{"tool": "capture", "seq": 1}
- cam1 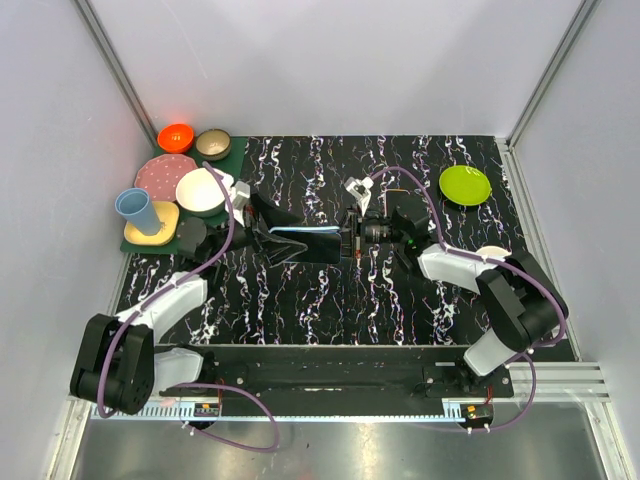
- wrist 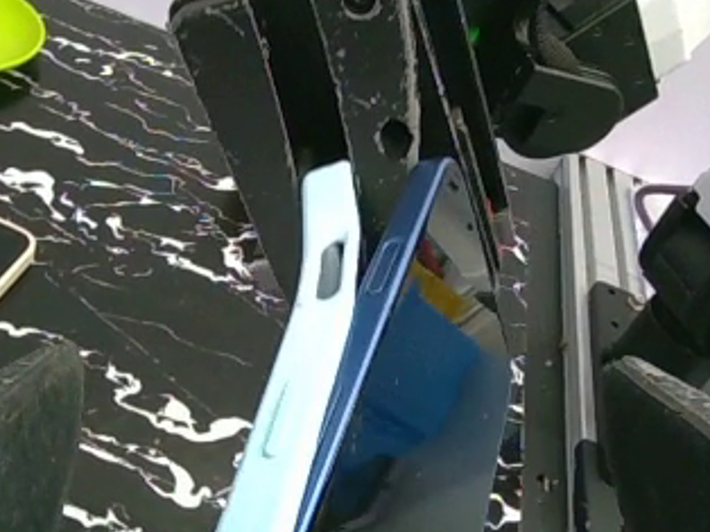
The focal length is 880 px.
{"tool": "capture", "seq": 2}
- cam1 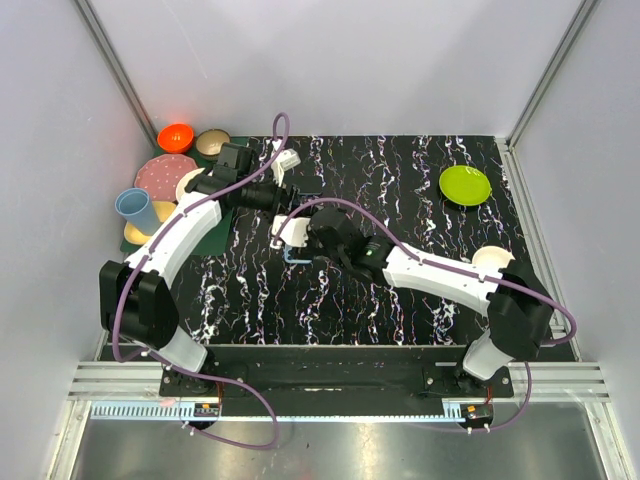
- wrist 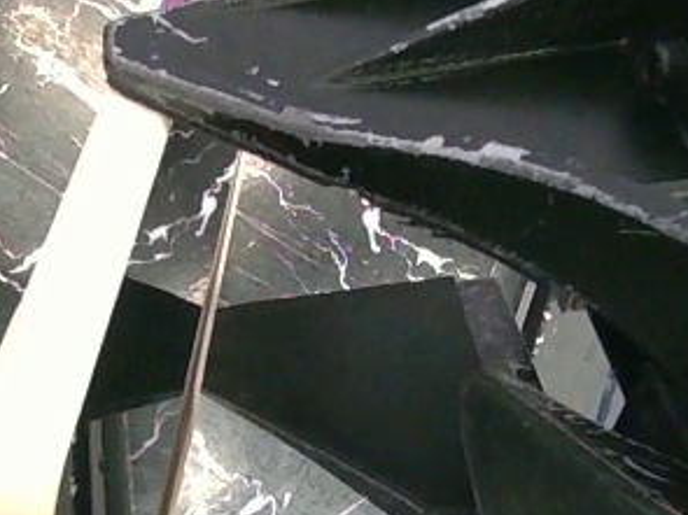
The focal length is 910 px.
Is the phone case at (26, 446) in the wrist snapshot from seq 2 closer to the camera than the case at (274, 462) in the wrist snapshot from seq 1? yes
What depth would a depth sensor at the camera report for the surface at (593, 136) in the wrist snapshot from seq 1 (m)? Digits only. 0.335
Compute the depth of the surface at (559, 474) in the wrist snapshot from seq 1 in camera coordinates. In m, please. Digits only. 0.540
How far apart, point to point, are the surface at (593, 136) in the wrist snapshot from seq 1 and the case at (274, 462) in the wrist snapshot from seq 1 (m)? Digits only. 0.246
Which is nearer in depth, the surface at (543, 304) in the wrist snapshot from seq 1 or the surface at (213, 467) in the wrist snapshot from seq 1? surface at (213, 467) in the wrist snapshot from seq 1
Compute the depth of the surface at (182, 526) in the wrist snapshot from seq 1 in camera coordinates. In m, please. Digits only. 0.420
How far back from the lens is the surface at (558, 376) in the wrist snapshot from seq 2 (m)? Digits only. 0.498
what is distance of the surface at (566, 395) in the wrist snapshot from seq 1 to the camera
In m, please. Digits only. 0.600
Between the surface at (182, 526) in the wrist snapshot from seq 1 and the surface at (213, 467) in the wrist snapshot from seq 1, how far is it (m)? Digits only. 0.039
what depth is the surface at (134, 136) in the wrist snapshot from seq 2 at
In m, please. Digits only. 0.131
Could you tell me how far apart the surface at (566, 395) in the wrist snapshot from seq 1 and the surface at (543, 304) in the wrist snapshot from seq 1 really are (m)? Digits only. 0.090
